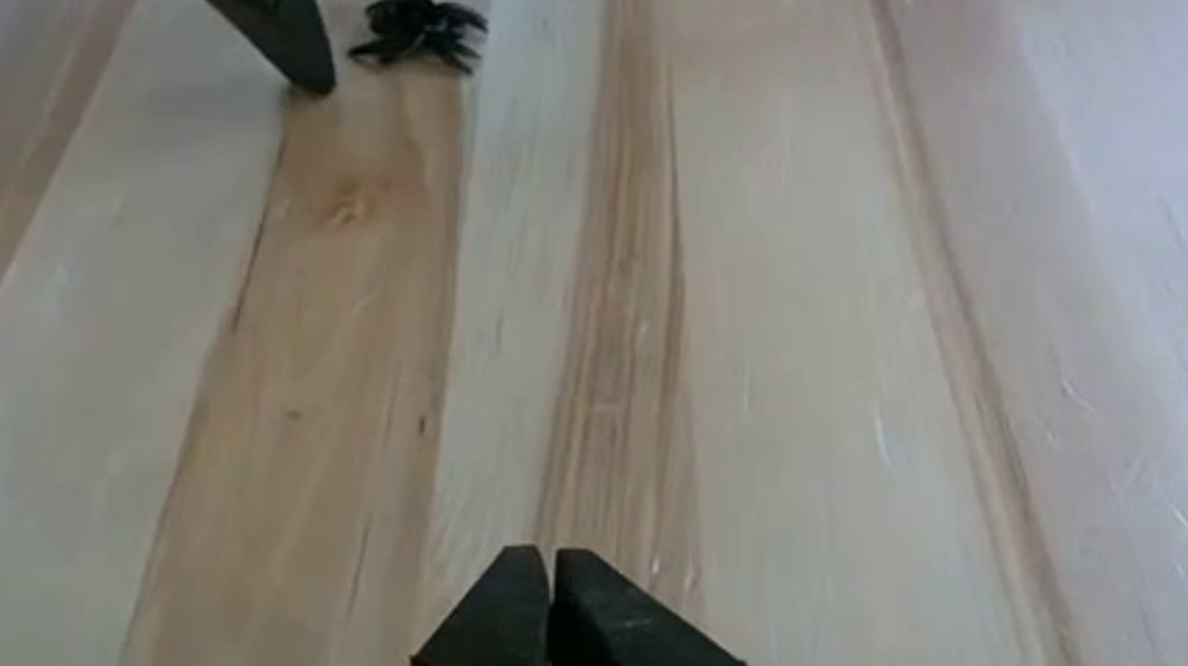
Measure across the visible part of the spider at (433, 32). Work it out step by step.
Physical size ≈ 2.7 cm
Opposite edges: (369, 26), (480, 37)
Size in pixels = √((480 - 369)² + (37 - 26)²) = 112 px
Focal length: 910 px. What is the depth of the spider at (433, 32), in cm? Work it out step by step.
Distance = focal length · physical size / size in pixels = 910 · 2.7 / 112 = 21.9 cm
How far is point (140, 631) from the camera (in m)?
0.136
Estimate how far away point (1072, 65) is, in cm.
21.7
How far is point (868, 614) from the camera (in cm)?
14.0
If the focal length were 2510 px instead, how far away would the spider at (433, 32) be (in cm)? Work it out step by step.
Distance = focal length · physical size / size in pixels = 2510 · 2.7 / 112 = 60.5 cm
